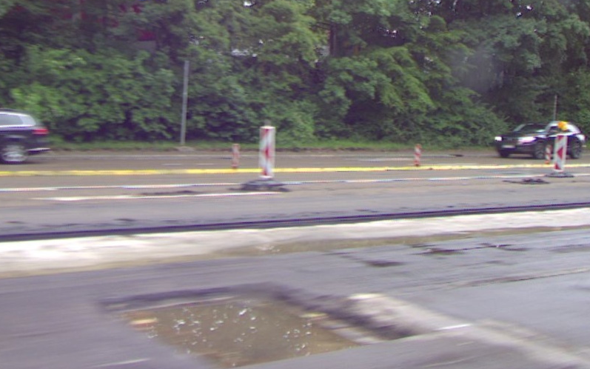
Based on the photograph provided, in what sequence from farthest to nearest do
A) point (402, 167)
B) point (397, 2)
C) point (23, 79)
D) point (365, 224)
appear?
point (397, 2) > point (23, 79) > point (402, 167) > point (365, 224)

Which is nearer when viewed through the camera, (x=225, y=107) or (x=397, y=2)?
(x=225, y=107)

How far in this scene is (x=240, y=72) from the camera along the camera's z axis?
3032 centimetres

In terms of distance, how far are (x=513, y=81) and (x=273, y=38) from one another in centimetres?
1652

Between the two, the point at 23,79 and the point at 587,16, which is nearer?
the point at 23,79

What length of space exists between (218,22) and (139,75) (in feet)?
12.2

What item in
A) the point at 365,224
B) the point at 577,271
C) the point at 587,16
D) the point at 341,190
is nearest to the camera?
the point at 577,271

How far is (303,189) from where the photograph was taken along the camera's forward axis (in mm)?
14566

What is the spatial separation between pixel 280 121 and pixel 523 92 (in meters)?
15.6

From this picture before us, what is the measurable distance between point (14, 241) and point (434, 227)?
6089 mm

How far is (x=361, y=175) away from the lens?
1846 cm

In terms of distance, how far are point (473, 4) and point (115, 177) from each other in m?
33.8

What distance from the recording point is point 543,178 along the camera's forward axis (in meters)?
19.6

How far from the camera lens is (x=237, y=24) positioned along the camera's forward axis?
102 feet

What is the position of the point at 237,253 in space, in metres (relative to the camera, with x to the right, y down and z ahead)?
(-0.68, 0.76, 8.39)

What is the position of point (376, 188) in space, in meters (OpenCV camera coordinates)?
(1.59, 0.06, 15.15)

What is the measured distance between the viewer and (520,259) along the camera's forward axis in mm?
8961

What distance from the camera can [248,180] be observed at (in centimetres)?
1594

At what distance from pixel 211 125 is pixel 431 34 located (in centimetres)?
1260

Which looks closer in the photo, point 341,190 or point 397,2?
point 341,190

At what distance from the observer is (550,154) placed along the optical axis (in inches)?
922

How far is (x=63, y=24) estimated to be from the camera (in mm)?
26573

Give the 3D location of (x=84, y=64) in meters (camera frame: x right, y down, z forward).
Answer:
(-7.70, -4.23, 25.75)
